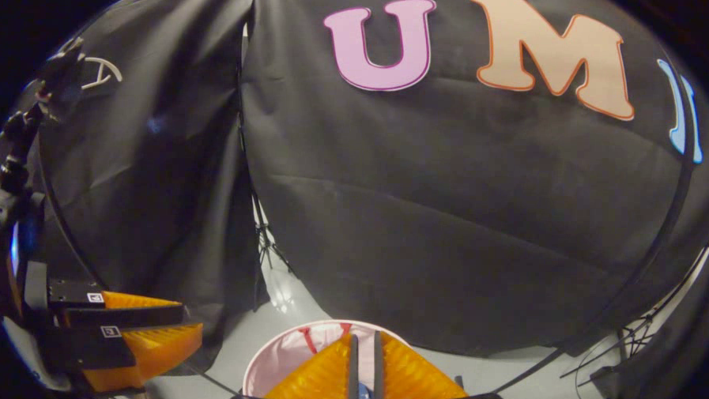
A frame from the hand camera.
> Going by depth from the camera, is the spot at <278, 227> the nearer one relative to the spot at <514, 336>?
no
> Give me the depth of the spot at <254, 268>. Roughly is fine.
99 cm
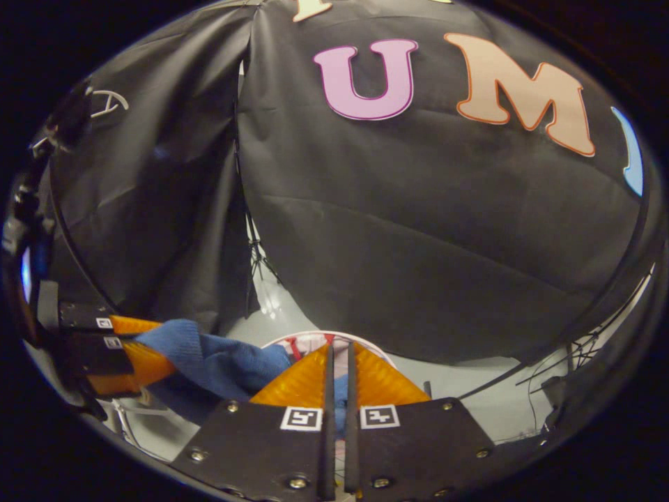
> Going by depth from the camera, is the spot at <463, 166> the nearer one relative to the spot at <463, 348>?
yes
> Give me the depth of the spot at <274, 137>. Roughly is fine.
59 cm
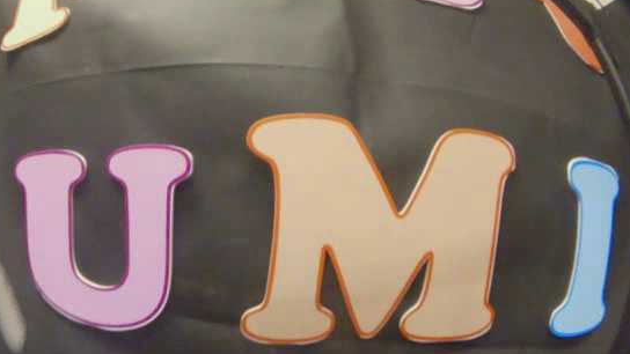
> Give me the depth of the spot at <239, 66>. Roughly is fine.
47 cm
